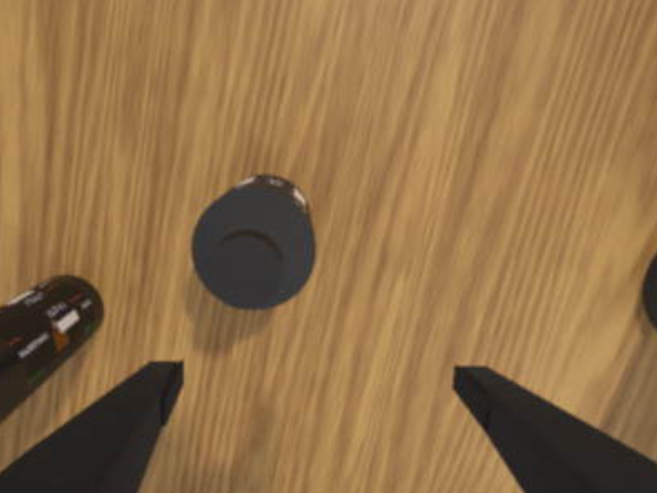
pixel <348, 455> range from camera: 34.6 cm
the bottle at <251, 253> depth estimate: 18.3 cm
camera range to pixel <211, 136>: 29.0 cm
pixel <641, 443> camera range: 35.7 cm
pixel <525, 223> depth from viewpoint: 31.5 cm
